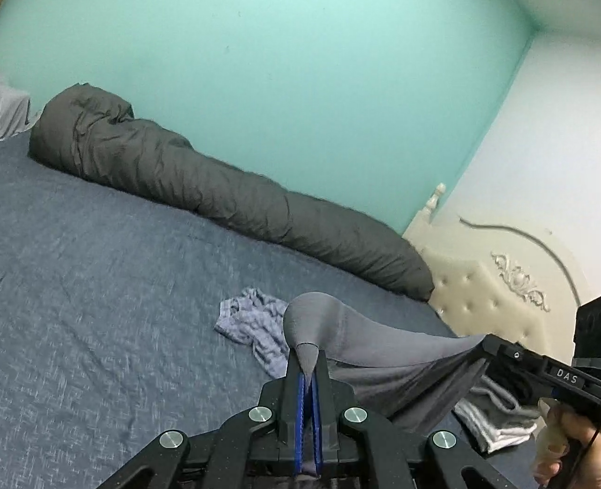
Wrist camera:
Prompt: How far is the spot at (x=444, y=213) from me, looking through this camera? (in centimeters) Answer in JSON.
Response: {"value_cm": 139.7}

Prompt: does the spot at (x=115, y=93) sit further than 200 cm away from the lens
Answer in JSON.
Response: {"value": false}

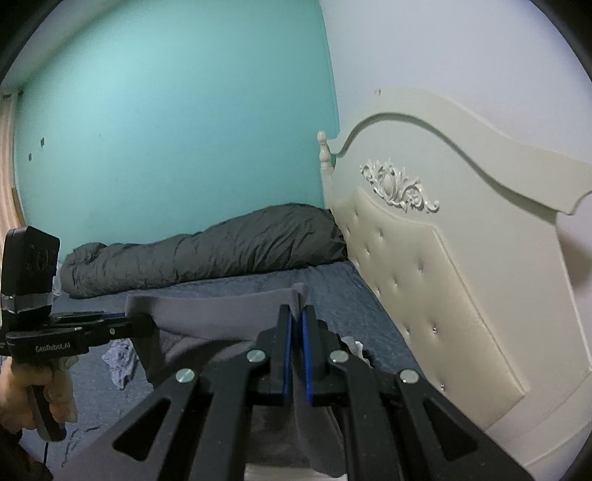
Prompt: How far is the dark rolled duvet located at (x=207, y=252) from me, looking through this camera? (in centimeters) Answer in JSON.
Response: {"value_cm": 95.3}

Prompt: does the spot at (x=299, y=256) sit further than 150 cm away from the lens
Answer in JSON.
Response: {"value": false}

